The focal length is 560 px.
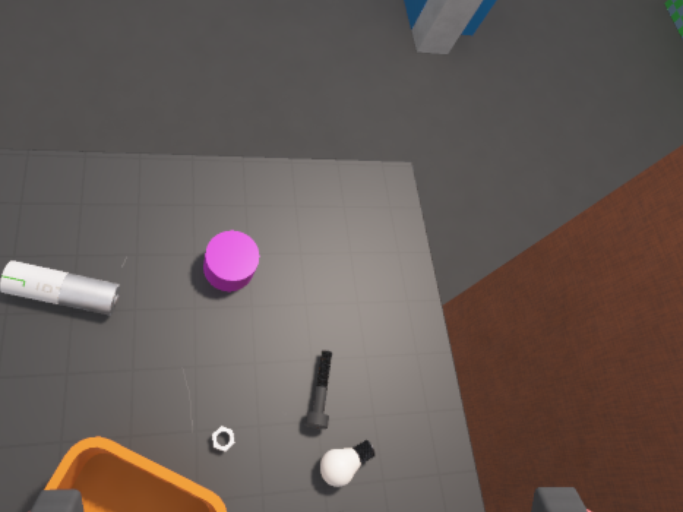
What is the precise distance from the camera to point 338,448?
388mm

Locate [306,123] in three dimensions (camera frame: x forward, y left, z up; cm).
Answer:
(145.2, 9.5, 34.9)

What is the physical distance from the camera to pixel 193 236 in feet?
1.35

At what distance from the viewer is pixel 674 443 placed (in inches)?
23.15

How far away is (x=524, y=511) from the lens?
824mm

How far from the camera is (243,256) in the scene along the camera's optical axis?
15.42 inches

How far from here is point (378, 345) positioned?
0.42 m

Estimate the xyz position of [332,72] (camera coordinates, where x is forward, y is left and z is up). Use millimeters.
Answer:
(1541, 27, 516)

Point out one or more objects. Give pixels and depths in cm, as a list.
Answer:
- bulb (344, 462): 36.5 cm
- battery (59, 287): 35.2 cm
- nut (230, 435): 36.5 cm
- cap (230, 261): 38.8 cm
- bolt (319, 403): 38.4 cm

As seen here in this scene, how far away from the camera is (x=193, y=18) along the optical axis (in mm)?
1477

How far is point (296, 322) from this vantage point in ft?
1.35

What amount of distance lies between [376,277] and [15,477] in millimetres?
269
